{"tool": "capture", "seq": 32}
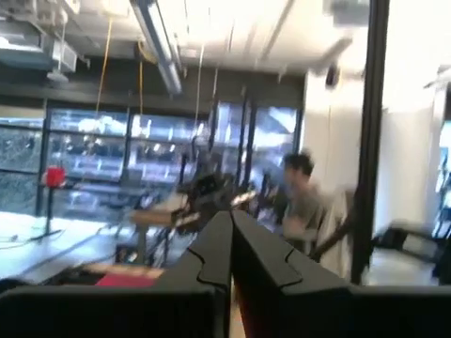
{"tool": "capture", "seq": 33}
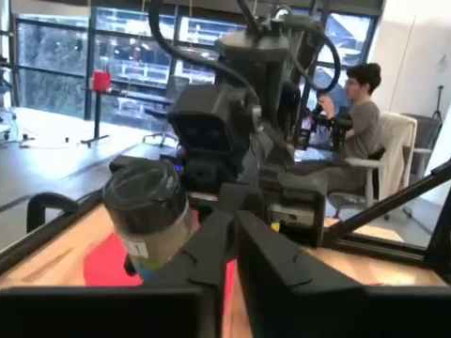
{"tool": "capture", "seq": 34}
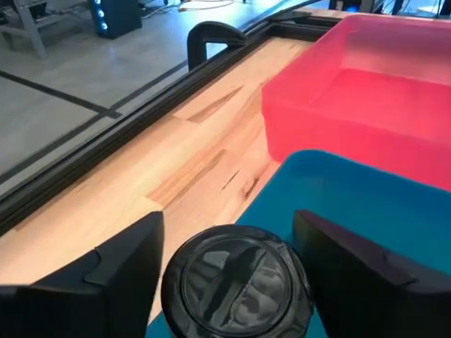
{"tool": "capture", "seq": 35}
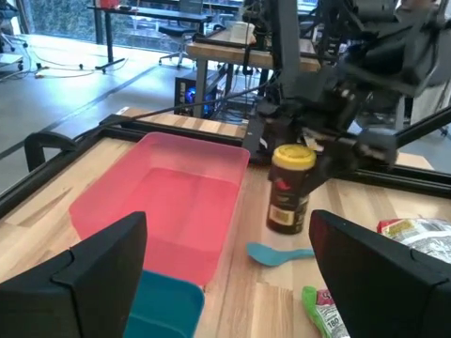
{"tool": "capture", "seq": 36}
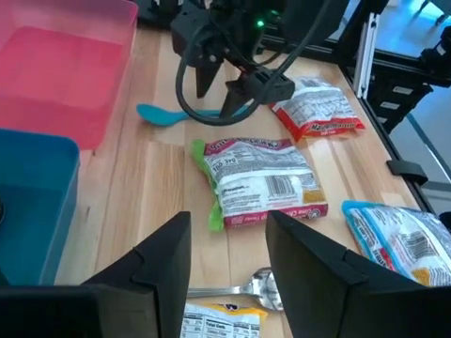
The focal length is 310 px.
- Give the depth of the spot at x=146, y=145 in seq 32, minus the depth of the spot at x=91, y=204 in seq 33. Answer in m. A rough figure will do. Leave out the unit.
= 3.9
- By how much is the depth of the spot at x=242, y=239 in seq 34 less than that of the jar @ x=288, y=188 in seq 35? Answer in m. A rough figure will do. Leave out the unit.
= 0.3
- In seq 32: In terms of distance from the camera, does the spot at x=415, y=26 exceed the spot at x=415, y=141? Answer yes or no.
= No
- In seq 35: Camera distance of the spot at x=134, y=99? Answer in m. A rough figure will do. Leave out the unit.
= 3.1
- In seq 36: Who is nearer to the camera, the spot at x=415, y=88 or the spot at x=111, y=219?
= spot at x=111, y=219
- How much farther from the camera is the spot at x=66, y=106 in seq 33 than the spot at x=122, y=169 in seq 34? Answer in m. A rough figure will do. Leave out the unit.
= 4.3
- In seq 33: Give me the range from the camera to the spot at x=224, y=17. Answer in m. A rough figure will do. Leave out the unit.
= 4.1
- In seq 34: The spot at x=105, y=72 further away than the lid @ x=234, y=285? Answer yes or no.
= Yes
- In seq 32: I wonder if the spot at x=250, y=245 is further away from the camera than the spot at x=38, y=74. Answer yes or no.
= No
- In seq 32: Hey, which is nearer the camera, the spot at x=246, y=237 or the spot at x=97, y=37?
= spot at x=246, y=237
